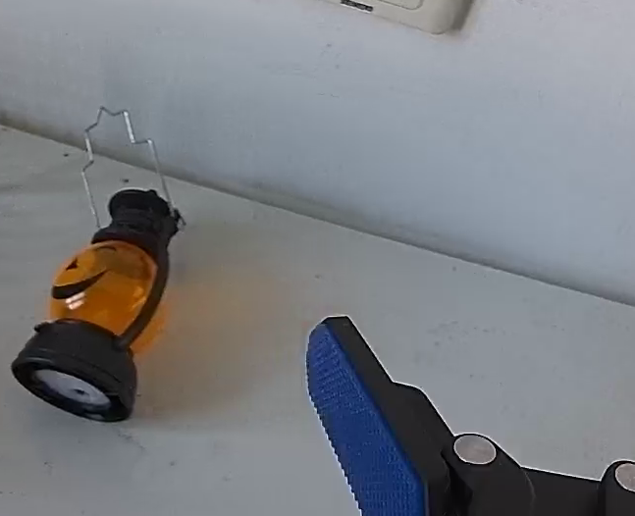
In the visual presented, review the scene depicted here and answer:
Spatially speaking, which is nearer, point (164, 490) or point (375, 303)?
point (164, 490)

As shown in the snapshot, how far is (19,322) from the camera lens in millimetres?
276

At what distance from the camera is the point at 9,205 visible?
1.006 ft

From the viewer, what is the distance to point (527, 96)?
264mm

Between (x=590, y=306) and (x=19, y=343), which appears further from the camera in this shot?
(x=590, y=306)

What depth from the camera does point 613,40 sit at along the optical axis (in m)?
0.23

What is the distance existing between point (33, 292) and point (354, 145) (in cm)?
18.2

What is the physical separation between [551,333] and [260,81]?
217mm

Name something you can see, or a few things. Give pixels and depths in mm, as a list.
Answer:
- lantern (101,309): 240 mm

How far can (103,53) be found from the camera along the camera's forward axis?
0.934 feet

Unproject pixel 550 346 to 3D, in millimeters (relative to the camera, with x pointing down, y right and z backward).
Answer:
(53, 137, -332)

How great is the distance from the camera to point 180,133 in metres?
0.33

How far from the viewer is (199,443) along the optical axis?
0.27 meters

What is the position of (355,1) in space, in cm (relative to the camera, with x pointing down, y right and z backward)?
(-10.2, 2.0, -23.3)

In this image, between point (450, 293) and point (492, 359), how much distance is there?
0.146 feet

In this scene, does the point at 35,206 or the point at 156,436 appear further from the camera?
the point at 35,206

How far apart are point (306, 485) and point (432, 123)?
0.581 ft

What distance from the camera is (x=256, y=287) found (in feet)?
1.04
